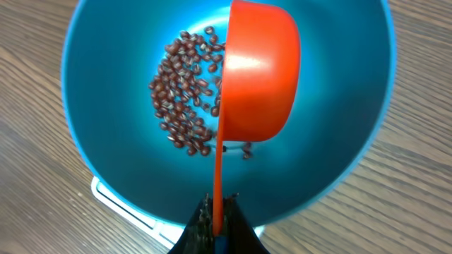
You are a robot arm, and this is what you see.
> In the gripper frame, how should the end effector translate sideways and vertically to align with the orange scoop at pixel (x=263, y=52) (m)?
right by 0.015 meters, then up by 0.060 meters
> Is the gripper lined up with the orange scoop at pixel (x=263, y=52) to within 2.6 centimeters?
no
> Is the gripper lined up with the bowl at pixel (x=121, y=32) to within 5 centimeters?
no
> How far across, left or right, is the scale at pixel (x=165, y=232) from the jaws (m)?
left by 0.050 meters
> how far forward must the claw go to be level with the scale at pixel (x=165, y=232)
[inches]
2.7 inches
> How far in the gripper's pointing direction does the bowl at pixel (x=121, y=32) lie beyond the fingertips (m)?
0.090 meters
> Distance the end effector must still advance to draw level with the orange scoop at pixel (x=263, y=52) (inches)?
0.9 inches
